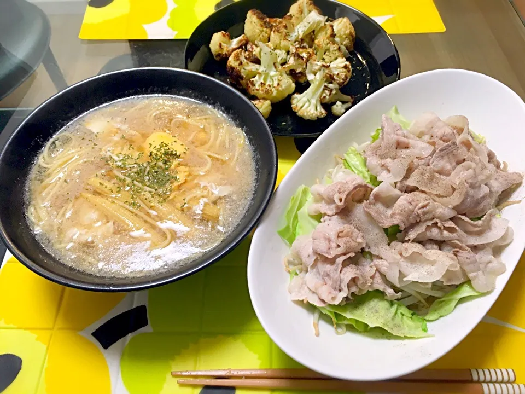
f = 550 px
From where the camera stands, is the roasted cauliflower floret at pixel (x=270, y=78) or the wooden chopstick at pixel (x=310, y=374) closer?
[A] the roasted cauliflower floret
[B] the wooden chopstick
[B] the wooden chopstick
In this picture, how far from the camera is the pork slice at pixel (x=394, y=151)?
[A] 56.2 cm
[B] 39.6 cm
[B] 39.6 cm
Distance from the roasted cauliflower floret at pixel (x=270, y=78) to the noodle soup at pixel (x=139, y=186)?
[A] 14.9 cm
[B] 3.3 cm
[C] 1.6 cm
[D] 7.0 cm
[A] 14.9 cm
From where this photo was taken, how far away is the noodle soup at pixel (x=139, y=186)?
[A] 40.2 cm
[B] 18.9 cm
[A] 40.2 cm
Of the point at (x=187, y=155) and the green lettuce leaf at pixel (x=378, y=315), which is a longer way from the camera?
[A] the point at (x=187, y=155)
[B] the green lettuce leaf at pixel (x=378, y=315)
[A] the point at (x=187, y=155)
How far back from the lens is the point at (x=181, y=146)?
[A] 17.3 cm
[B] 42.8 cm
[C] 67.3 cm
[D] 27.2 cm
[B] 42.8 cm
